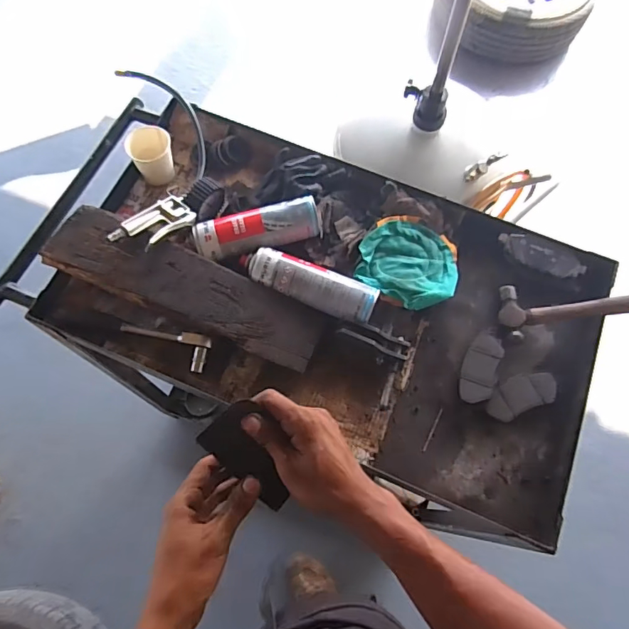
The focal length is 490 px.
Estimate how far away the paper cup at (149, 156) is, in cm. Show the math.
Opposite edges: (150, 125), (151, 185)
True span ≈ 10.2 cm
Span in pixels = √((151 − 150)² + (185 − 125)²) = 60 px
Distance = focal length × true span / span in pixels = 490 × 10.2 / 60 = 83.3 cm
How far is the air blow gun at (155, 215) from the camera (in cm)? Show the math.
Opposite edges: (110, 242), (187, 204)
True span ≈ 13.1 cm
Span in pixels = √((187 − 110)² + (242 − 204)²) = 86 px
Distance = focal length × true span / span in pixels = 490 × 13.1 / 86 = 74.6 cm
